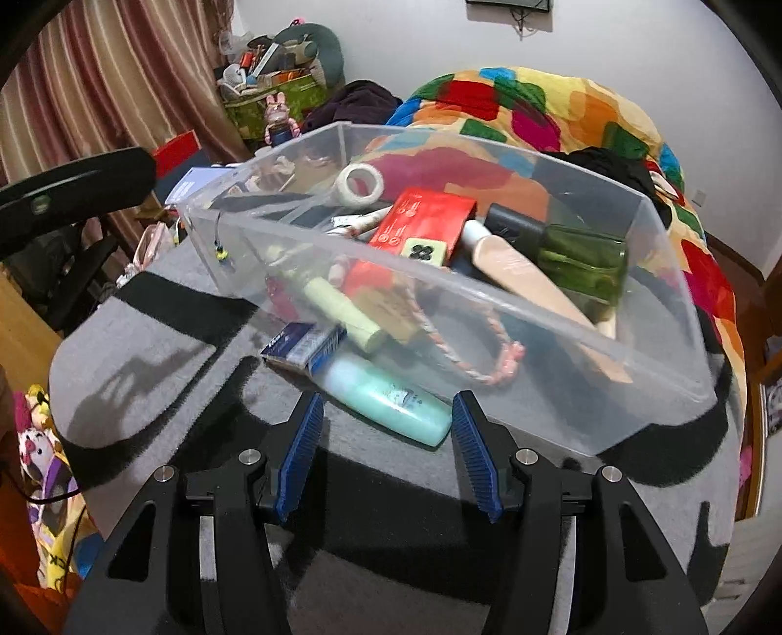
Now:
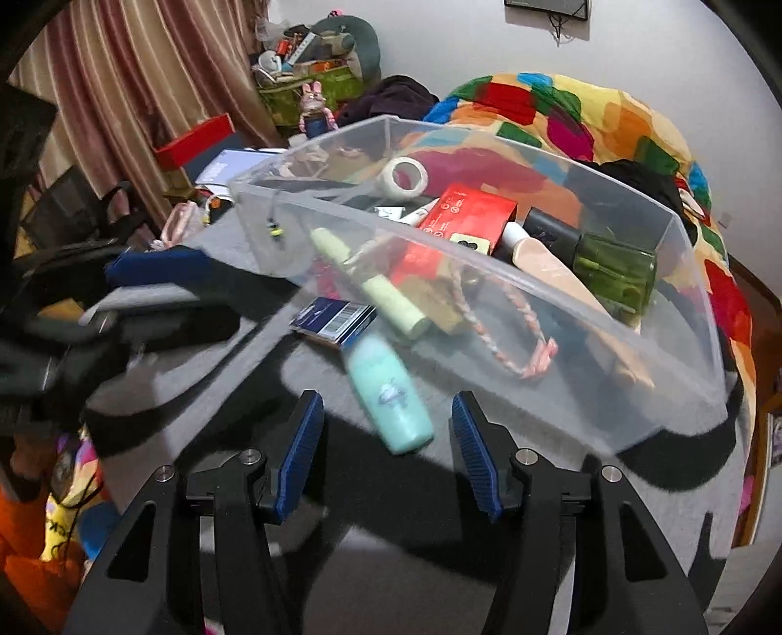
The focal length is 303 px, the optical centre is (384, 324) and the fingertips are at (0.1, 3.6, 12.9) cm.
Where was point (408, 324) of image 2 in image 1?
[363, 337]
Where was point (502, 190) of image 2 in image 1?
[466, 188]
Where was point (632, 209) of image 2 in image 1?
[600, 196]
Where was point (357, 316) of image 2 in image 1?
[323, 338]
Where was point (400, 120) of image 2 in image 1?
[352, 125]
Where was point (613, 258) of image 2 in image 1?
[581, 248]
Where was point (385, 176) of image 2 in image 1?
[339, 185]
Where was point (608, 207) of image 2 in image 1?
[576, 196]
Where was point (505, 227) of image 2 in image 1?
[464, 227]
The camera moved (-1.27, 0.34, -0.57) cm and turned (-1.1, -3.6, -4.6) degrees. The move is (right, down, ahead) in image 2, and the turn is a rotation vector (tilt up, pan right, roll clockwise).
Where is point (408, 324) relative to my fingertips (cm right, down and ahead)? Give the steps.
In image 1: (363, 337)
Lens distortion: small
With the camera's turn undone = (363, 337) rotated by (1.1, 3.6, 4.6) degrees = (381, 330)
Parallax in x = 381 − 408 = -27 px
Pixels from centre = 381 − 384 = -3 px
Depth = (focal length × move right − pixels from centre × move ahead) / parallax = (303 × (-1.27) − (-3) × (-0.57)) / (-27) = (-384.81 − 1.71) / (-27) = -386.52 / (-27) = 14.3 cm
Right of the camera = (x − centre x) × depth / focal length = (408 − 384) × 14.3 / 303 = 1.1 cm
Down from the camera = (y − centre y) × depth / focal length = (324 − 324) × 14.3 / 303 = 0.0 cm
Offset = (right, down, depth) − fingertips = (1.1, 0.0, 14.3) − (0.1, 3.6, 12.9) = (1.0, -3.6, 1.4) cm
Between the fingers? no
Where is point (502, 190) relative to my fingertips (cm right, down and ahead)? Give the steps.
In image 1: (466, 188)
Lens distortion: too large to triangulate
Depth ≈ 21.0 cm
Right of the camera ≈ 9.3 cm
Down from the camera ≈ -10.6 cm
Offset = (right, down, depth) − fingertips = (9.3, -10.6, 21.0) − (0.1, 3.6, 12.9) = (9.2, -14.2, 8.1) cm
Between the fingers? no
